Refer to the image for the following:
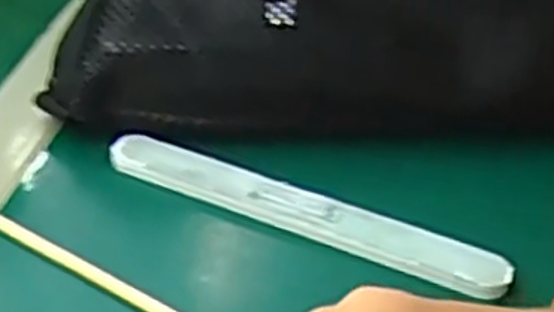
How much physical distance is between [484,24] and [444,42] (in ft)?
0.060

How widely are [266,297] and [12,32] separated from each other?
1.219ft

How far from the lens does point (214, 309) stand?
1.386 ft

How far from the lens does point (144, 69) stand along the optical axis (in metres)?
0.420

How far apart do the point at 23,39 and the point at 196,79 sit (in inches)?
12.52

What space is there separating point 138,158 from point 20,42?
32.0cm

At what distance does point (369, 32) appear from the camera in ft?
1.420

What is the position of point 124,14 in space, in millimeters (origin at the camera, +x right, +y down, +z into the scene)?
(-65, -61, 418)

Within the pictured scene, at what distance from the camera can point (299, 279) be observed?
1.326 ft

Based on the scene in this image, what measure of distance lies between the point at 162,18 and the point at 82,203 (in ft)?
0.303

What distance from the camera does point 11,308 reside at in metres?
0.365

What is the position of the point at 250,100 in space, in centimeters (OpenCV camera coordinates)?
(-1.2, -2.4, 43.2)

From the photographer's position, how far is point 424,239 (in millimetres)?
386

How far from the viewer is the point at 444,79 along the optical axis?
43.7 cm

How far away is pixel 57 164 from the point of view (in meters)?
0.448

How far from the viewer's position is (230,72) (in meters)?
0.428

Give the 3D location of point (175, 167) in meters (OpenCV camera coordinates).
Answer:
(-0.044, 0.005, 0.420)
